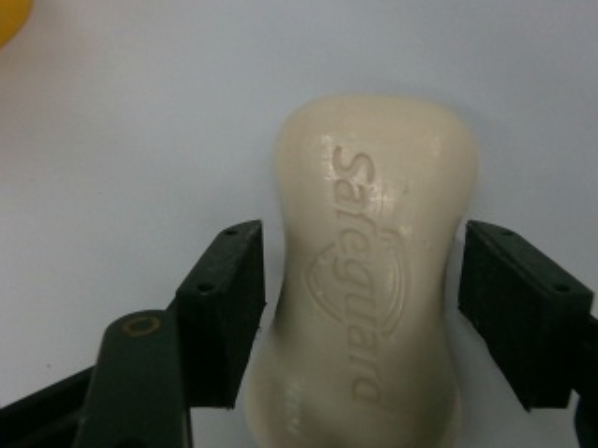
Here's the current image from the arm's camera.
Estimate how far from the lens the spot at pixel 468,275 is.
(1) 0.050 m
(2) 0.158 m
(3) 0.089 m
(3) 0.089 m

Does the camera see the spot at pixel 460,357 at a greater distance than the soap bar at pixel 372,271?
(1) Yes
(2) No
(1) Yes

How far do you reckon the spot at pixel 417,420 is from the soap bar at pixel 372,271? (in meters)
0.029 m

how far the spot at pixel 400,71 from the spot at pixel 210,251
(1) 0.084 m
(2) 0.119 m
(1) 0.084 m

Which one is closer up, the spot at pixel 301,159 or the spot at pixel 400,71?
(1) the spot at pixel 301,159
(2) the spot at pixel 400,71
(1) the spot at pixel 301,159

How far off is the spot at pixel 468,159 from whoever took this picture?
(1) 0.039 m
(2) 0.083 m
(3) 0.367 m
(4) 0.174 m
(2) 0.083 m

